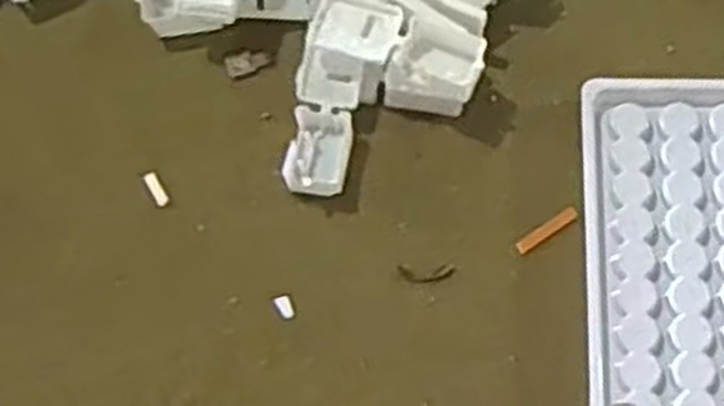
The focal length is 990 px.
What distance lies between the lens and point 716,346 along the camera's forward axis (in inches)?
11.15

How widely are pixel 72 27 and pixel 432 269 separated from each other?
0.490ft

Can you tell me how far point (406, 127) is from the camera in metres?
0.329

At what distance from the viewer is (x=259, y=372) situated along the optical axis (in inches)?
12.04

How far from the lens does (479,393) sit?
295 millimetres

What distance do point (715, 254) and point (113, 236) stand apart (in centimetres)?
18.9

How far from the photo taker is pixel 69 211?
1.098ft

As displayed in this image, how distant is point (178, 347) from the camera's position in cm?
31.2

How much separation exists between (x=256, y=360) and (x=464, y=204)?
0.081m

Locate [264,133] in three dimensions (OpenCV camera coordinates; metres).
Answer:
(-0.031, -0.022, 0.334)

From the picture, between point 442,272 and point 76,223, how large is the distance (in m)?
0.118

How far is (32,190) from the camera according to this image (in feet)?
1.113

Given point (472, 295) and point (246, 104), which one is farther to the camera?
point (246, 104)

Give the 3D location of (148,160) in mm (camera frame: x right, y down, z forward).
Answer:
(-68, -13, 337)

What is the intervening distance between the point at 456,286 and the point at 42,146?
5.68 inches

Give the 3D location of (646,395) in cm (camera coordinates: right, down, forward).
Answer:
(8.3, 5.6, 28.0)

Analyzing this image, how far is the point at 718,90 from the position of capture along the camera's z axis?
1.023 feet

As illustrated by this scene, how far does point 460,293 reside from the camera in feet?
1.007
